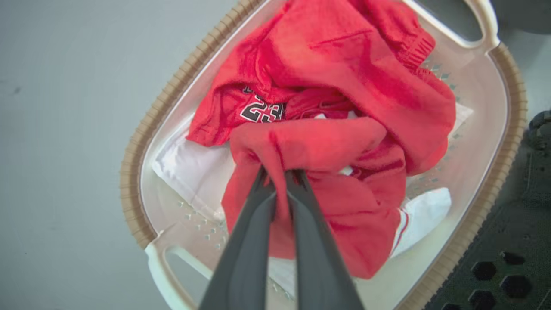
Prompt: Which one's nearer, the cream perforated basket @ (128, 172) or point (342, 15)?
Response: the cream perforated basket @ (128, 172)

Prompt: Please determine how far apart point (46, 196) and the cream perforated basket @ (128, 172) are. Answer in metres.
Response: 0.295 metres

Prompt: what depth is point (46, 196) at
Answer in metres.
Response: 0.294 metres

Prompt: Checking: how far is point (342, 15) from point (390, 150) (metres)?
Response: 0.118 metres

Prompt: How far does the camera sit from point (417, 19) (metres)?
Response: 0.179 metres

Prompt: How far is point (117, 66) away from point (57, 38) (metres)?
Response: 0.119 metres

Prompt: I'd like to know which is nearer the camera: point (117, 66) or point (390, 150).
Response: point (390, 150)

